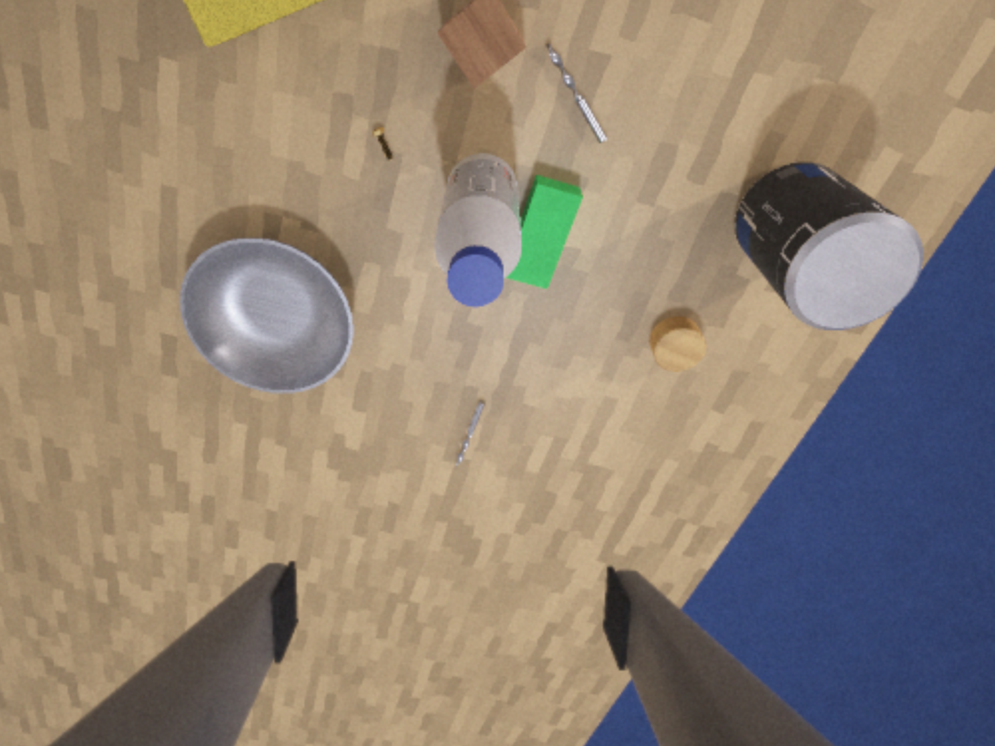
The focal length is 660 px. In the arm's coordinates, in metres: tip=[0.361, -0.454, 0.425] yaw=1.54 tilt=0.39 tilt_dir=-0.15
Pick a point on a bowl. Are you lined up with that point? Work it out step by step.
Bowl: pixel (267, 315)
Spot straight below the gripper: (484, 149)
Gap right in the picture ≈ -0.172 m
Gap up in the picture ≈ -0.135 m
Picture right, in the arm's axes = (cos(yaw), sin(yaw)) = (cos(1.54), sin(1.54)) = (0.031, 1.000)
Picture up, in the arm's axes = (-sin(yaw), cos(yaw)) = (-1.000, 0.031)
Move = gap right × picture right + gap up × picture up = -0.172 × (0.031, 1.000) + (-0.135) × (-1.000, 0.031) = (0.130, -0.176) m
Target = tip + move = (0.361, -0.454) + (0.130, -0.176) = (0.491, -0.630) m
Distance to move = √(0.130² + (-0.176)²) = 0.219 m
Lined up (within 0.02 m)? 0.219 ≥ 0.02, so no
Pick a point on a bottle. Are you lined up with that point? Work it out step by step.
Bottle: pixel (478, 229)
Spot straight below the gripper: (484, 149)
Gap right in the picture ≈ 0.000 m
Gap up in the picture ≈ -0.011 m
Picture right, in the arm's axes = (cos(yaw), sin(yaw)) = (cos(1.54), sin(1.54)) = (0.031, 1.000)
Picture up, in the arm's axes = (-sin(yaw), cos(yaw)) = (-1.000, 0.031)
Move = gap right × picture right + gap up × picture up = 0.000 × (0.031, 1.000) + (-0.011) × (-1.000, 0.031) = (0.011, 0.000) m
Target = tip + move = (0.361, -0.454) + (0.011, 0.000) = (0.372, -0.454) m
Distance to move = √(0.011² + 0.000²) = 0.011 m
Lined up (within 0.02 m)? 0.011 < 0.02, so yes
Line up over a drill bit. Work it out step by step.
Drill bit: pixel (578, 96)
Spot straight below the gripper: (484, 149)
Gap right in the picture ≈ 0.061 m
Gap up in the picture ≈ 0.036 m
Picture right, in the arm's axes = (cos(yaw), sin(yaw)) = (cos(1.54), sin(1.54)) = (0.031, 1.000)
Picture up, in the arm's axes = (-sin(yaw), cos(yaw)) = (-1.000, 0.031)
Move = gap right × picture right + gap up × picture up = 0.061 × (0.031, 1.000) + 0.036 × (-1.000, 0.031) = (-0.034, 0.062) m
Target = tip + move = (0.361, -0.454) + (-0.034, 0.062) = (0.327, -0.392) m
Distance to move = √((-0.034)² + 0.062²) = 0.071 m
Lined up before the move (within 0.02 m)? 0.071 ≥ 0.02, so no
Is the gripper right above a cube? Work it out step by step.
Cube: pixel (482, 36)
Spot straight below the gripper: (484, 149)
Gap right in the picture ≈ -0.003 m
Gap up in the picture ≈ 0.073 m
Picture right, in the arm's axes = (cos(yaw), sin(yaw)) = (cos(1.54), sin(1.54)) = (0.031, 1.000)
Picture up, in the arm's axes = (-sin(yaw), cos(yaw)) = (-1.000, 0.031)
Move = gap right × picture right + gap up × picture up = -0.003 × (0.031, 1.000) + 0.073 × (-1.000, 0.031) = (-0.073, -0.001) m
Target = tip + move = (0.361, -0.454) + (-0.073, -0.001) = (0.288, -0.455) m
Distance to move = √((-0.073)² + (-0.001)²) = 0.073 m
Lined up (within 0.02 m)? 0.073 ≥ 0.02, so no
